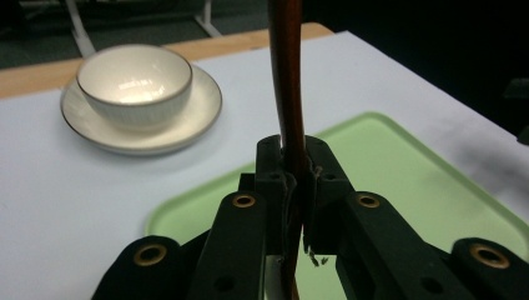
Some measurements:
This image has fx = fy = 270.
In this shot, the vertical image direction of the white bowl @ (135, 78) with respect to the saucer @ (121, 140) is up.
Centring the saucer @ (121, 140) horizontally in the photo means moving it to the right.
